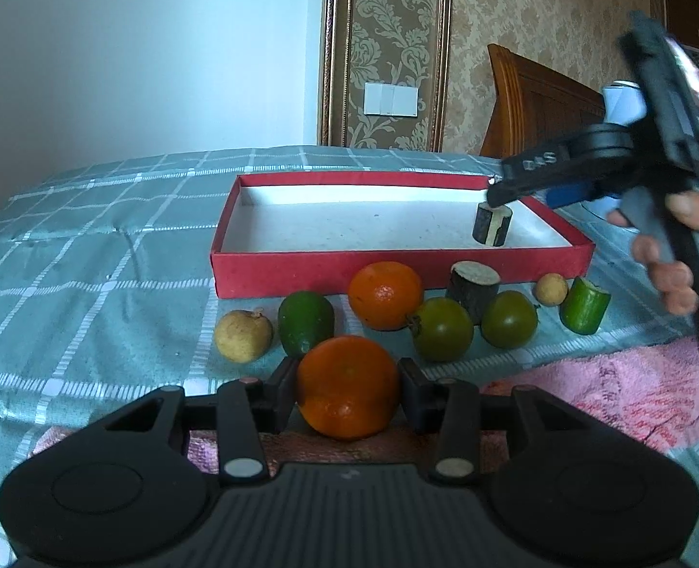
distance from the green fruit at x=306, y=320 to the orange at x=347, y=386 is roughly 6 centimetres
The depth of the red box at x=311, y=273 is 23 centimetres.
Seen from the camera, the orange at x=347, y=386 lies at a depth of 13 centimetres.
